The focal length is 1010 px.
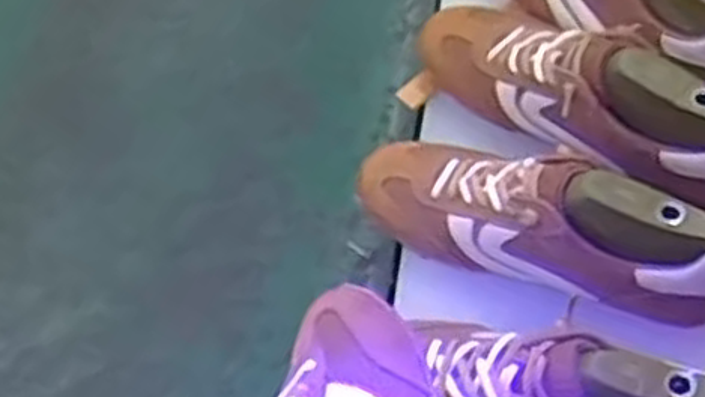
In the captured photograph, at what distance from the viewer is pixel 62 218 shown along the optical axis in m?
0.835

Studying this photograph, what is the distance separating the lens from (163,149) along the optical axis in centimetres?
88.0

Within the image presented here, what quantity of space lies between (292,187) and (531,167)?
0.250 meters

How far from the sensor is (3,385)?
2.494 feet

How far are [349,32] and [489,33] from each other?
202 millimetres

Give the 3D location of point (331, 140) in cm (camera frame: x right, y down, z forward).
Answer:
(-1.7, -4.9, 85.1)

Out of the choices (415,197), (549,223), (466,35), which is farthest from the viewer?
(466,35)

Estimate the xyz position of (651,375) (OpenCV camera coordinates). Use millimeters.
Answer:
(161, 95, 537)

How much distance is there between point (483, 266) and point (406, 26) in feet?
1.025

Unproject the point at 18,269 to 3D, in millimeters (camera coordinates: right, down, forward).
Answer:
(-258, 55, 812)

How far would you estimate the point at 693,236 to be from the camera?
0.583m

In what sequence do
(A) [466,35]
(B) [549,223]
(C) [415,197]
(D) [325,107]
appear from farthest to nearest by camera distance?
(D) [325,107] → (A) [466,35] → (C) [415,197] → (B) [549,223]

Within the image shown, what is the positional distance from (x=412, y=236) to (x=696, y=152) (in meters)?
0.196

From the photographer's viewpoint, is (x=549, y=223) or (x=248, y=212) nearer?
(x=549, y=223)

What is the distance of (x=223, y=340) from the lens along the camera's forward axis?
2.467 ft

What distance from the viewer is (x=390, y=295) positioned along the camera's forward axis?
75.2 centimetres

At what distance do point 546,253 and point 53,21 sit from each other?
22.95 inches

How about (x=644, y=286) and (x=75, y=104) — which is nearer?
(x=644, y=286)

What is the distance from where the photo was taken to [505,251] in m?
0.642

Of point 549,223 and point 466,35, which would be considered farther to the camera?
point 466,35

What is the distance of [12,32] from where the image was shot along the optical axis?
0.983 m

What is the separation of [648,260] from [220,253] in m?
0.344

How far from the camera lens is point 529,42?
731 millimetres
